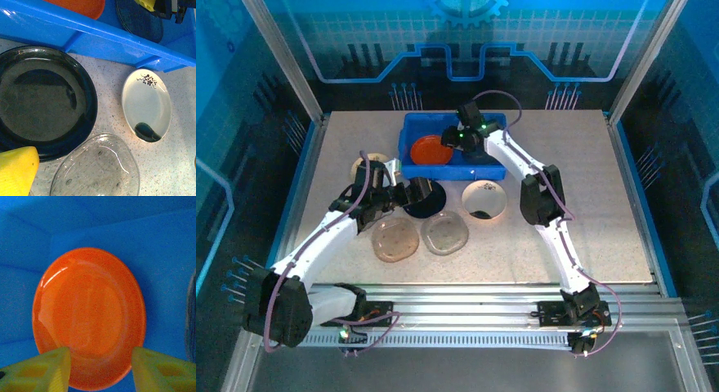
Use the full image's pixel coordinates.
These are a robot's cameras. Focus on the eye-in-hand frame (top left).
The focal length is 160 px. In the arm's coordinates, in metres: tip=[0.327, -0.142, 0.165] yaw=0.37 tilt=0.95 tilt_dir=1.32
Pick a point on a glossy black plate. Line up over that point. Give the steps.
Glossy black plate: pixel (36, 100)
Going straight down, the gripper lands at: (46, 145)
Offset right in the picture ≈ -0.017 m
Offset up in the picture ≈ 0.058 m
Picture right, in the arm's axes = (cos(yaw), sin(yaw)) = (cos(0.37), sin(0.37)) = (0.932, 0.362)
Picture up, in the arm's axes = (-sin(yaw), cos(yaw)) = (-0.362, 0.932)
Move = offset right × picture right + offset up × picture up = -0.017 × (0.932, 0.362) + 0.058 × (-0.362, 0.932) = (-0.037, 0.048) m
Target = tip + move = (0.327, -0.142) + (-0.037, 0.048) = (0.290, -0.094) m
Distance to move = √((-0.037)² + 0.048²) = 0.061 m
Lined up before the move (within 0.02 m)? 0.061 ≥ 0.02, so no
